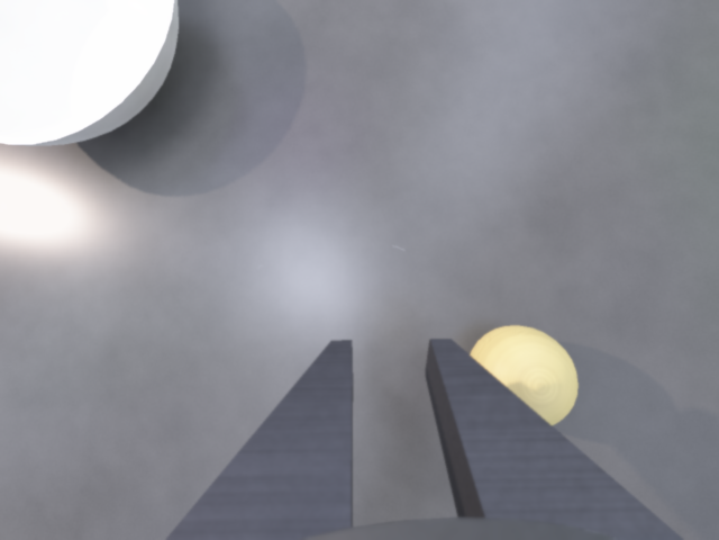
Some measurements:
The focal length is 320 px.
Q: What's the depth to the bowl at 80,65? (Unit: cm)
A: It's 21 centimetres away.
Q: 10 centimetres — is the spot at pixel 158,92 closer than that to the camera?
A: Nope
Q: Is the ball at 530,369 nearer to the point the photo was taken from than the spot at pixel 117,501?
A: Yep
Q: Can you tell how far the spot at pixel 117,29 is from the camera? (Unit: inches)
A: The spot at pixel 117,29 sits about 8 inches away.
